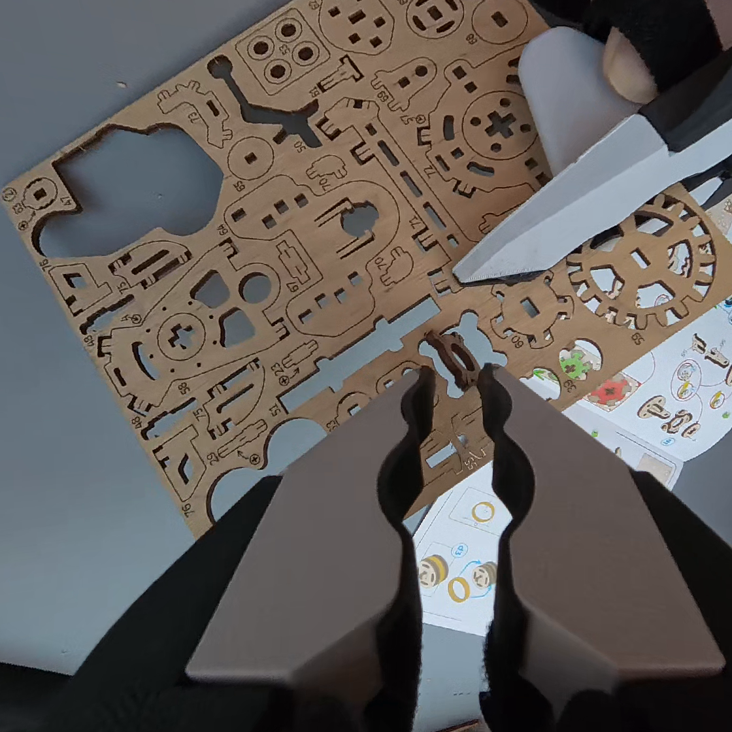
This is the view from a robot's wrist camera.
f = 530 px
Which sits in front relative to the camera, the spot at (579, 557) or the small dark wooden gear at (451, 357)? spot at (579, 557)
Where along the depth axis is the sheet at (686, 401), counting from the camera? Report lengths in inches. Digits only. 10.3
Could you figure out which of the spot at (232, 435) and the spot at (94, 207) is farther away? spot at (94, 207)
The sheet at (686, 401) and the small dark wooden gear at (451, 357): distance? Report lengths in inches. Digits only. 7.4
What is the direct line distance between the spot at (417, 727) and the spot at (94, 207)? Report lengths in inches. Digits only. 12.8
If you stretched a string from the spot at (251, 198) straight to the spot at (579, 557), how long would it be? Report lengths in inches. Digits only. 6.1
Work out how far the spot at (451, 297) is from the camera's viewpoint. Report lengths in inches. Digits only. 6.3
